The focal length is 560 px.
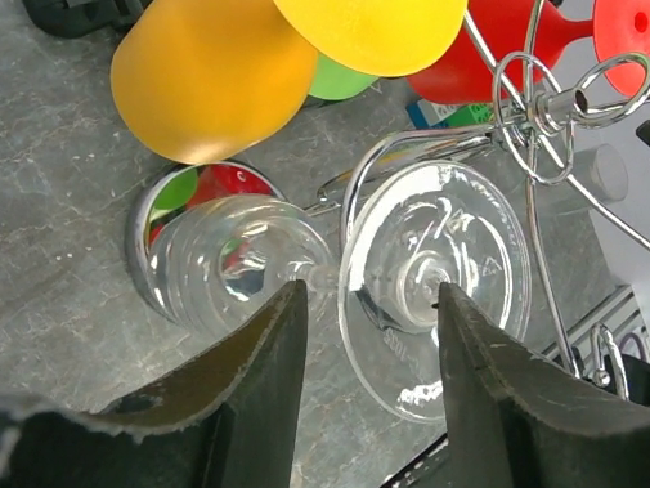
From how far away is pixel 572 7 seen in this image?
0.790 meters

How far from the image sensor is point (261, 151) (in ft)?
1.701

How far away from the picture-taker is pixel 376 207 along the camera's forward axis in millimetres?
138

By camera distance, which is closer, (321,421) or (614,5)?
(614,5)

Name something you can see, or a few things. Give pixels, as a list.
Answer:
- wine glass (433, 283)

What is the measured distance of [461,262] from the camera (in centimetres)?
15.6

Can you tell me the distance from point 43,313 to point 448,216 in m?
0.341

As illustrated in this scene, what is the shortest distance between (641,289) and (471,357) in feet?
2.938

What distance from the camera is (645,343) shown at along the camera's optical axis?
0.851m

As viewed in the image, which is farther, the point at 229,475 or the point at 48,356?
the point at 48,356

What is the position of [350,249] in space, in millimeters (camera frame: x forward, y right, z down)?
(134, 7, 1)

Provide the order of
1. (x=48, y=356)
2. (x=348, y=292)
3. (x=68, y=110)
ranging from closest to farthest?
1. (x=348, y=292)
2. (x=48, y=356)
3. (x=68, y=110)

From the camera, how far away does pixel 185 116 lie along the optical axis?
0.234m

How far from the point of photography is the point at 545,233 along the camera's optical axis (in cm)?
74.8

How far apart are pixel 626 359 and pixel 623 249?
315 mm

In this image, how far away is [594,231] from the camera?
823 mm

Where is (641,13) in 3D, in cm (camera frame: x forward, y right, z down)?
(24.9, 15.3, -11.2)

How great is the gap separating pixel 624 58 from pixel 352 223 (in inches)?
5.27
